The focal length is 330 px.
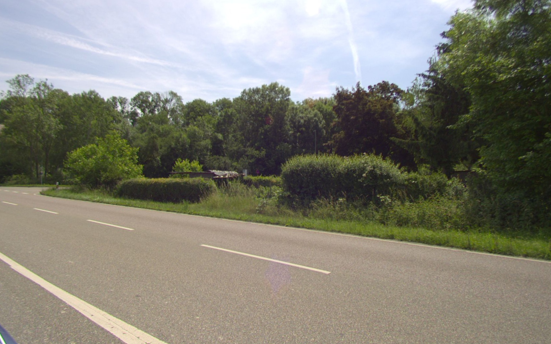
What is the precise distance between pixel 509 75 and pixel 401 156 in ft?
90.1

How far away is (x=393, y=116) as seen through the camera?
3496 cm

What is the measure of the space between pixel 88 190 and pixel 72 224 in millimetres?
19163

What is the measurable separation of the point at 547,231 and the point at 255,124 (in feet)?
179

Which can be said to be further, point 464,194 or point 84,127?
point 84,127

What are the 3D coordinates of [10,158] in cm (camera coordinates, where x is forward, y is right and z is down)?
(6016, -5048, -252)

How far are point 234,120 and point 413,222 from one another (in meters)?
64.6

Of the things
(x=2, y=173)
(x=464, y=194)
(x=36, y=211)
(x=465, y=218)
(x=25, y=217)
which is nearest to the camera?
(x=465, y=218)

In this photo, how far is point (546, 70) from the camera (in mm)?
8355

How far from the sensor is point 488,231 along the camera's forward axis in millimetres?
8705

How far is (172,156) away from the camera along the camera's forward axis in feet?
209

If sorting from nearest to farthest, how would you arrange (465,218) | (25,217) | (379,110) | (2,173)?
(465,218) → (25,217) → (379,110) → (2,173)

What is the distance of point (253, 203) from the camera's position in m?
14.4

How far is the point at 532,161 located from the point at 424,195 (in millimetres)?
2868

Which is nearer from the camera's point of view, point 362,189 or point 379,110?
point 362,189

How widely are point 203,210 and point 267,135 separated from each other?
42963 millimetres

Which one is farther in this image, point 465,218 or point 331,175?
point 331,175

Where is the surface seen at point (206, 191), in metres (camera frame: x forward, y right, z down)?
(17.65, -3.70, 1.04)

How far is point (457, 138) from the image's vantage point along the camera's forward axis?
26495 mm

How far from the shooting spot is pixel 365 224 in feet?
32.2

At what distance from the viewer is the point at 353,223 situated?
1017 cm

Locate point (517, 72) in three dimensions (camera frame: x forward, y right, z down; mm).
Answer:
(9146, 6449, -2586)

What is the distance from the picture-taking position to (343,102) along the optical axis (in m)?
35.8
